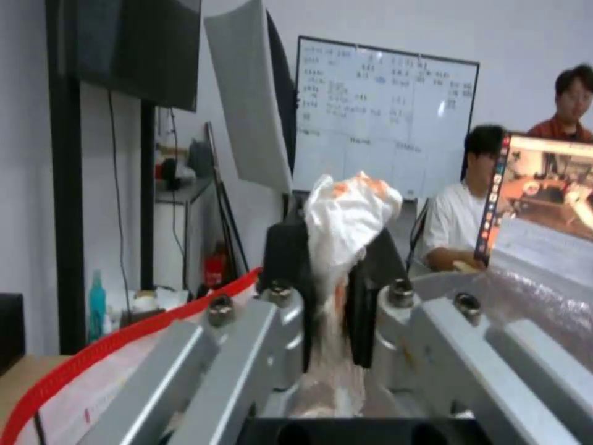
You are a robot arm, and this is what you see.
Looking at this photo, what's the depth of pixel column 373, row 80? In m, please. 2.78 metres
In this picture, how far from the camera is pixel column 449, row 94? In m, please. 2.90 metres
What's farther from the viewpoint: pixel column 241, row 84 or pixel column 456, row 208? pixel column 456, row 208
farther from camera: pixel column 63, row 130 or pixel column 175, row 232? pixel column 175, row 232
